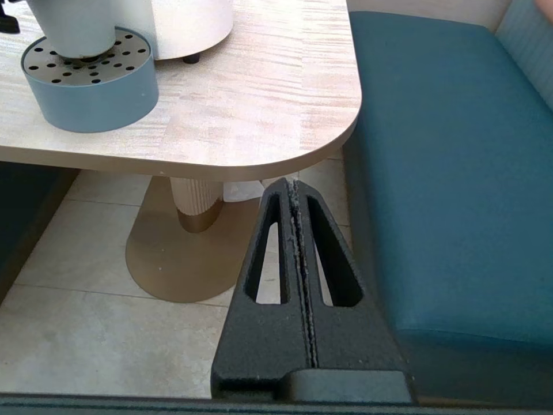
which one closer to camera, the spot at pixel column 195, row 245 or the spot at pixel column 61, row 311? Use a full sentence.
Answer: Of the spot at pixel column 61, row 311 and the spot at pixel column 195, row 245, the one nearer the lens is the spot at pixel column 61, row 311.
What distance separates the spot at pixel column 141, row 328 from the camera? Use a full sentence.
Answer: From the viewpoint of this photo, the spot at pixel column 141, row 328 is 961 millimeters away.
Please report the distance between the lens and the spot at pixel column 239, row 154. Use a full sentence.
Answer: The distance from the camera to the spot at pixel column 239, row 154 comes out to 331 millimeters.
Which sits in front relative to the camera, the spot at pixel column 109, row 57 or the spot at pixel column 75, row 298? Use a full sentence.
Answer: The nearer to the camera, of the spot at pixel column 109, row 57 and the spot at pixel column 75, row 298, is the spot at pixel column 109, row 57.
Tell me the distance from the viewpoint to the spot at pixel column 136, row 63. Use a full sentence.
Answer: In this image, the depth of the spot at pixel column 136, row 63 is roughly 346 millimeters.
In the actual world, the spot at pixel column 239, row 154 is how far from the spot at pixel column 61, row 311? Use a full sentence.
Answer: The straight-line distance between the spot at pixel column 239, row 154 and the spot at pixel column 61, row 311 is 908 millimeters.
